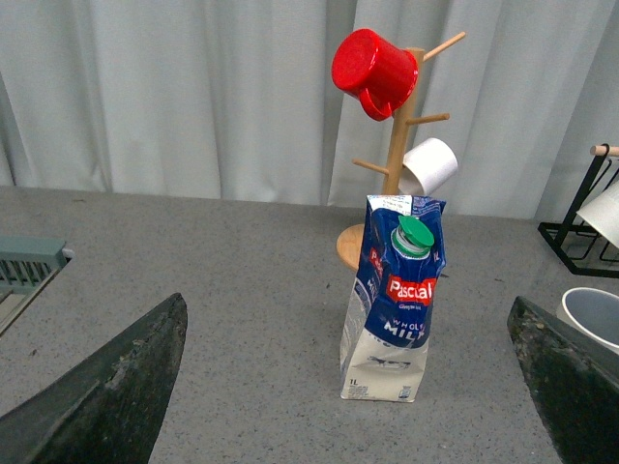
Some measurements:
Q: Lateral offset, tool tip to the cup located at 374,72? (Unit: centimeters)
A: 5.8 centimeters right
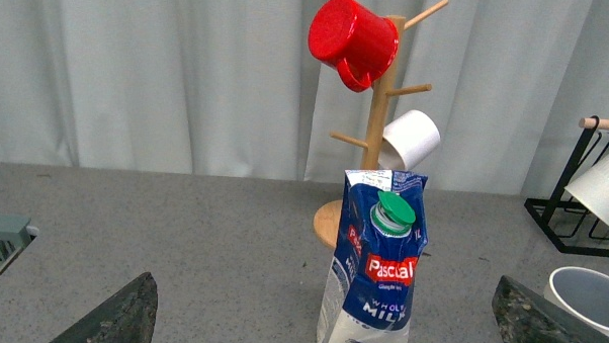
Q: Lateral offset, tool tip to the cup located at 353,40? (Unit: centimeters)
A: 5.8 centimeters right
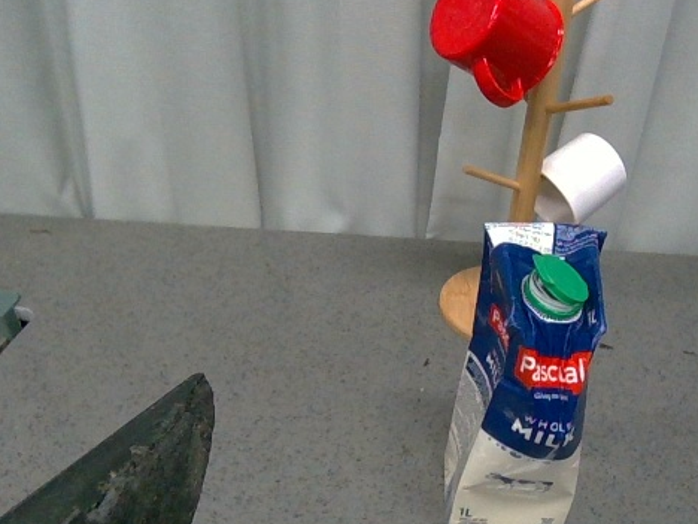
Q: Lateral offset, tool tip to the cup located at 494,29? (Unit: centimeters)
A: 5.1 centimeters right
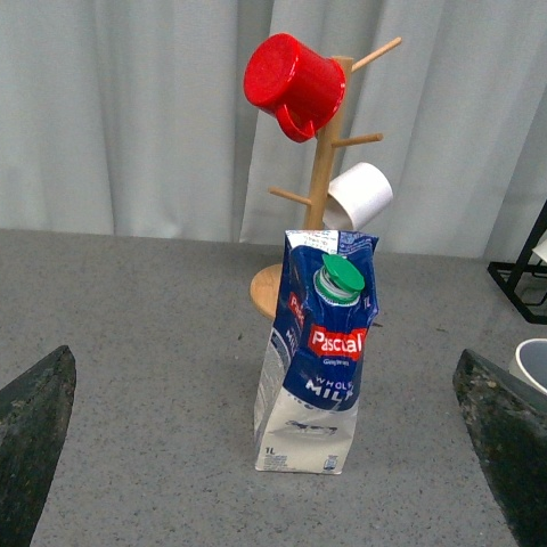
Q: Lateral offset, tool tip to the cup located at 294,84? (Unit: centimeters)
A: 5.6 centimeters right
